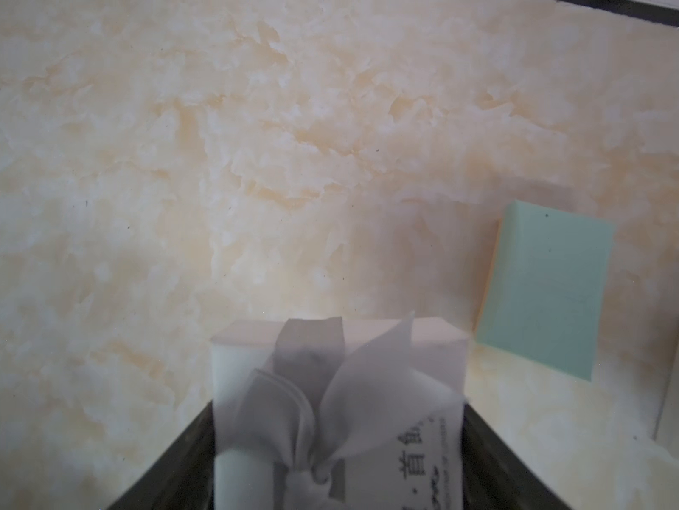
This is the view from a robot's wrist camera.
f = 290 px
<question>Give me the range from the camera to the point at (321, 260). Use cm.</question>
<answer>about 20 cm</answer>
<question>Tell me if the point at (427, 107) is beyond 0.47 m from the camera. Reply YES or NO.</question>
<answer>NO</answer>
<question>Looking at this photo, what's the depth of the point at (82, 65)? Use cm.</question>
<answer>about 27 cm</answer>
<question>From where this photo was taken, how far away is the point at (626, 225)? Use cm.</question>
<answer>about 18 cm</answer>
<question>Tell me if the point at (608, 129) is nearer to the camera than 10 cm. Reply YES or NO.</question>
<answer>NO</answer>
